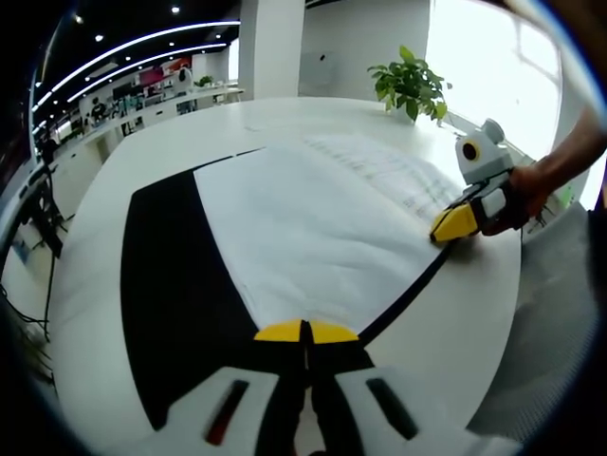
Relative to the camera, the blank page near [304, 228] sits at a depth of 18.4 centimetres.
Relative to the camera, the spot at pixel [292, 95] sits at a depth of 256.5 centimetres.
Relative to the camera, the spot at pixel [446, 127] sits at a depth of 101.5 centimetres.
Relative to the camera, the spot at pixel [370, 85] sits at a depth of 212.7 centimetres.
